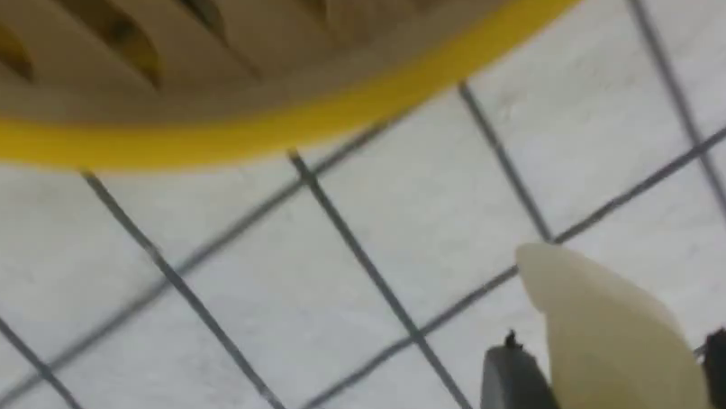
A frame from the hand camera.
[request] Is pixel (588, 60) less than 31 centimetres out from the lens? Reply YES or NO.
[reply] YES
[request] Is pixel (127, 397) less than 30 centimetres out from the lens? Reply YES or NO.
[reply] YES
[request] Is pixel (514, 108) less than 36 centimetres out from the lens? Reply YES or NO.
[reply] YES
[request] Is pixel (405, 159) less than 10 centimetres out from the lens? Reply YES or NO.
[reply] NO
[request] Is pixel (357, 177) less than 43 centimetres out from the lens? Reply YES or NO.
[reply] YES
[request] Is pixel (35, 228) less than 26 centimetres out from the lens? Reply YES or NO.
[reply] YES
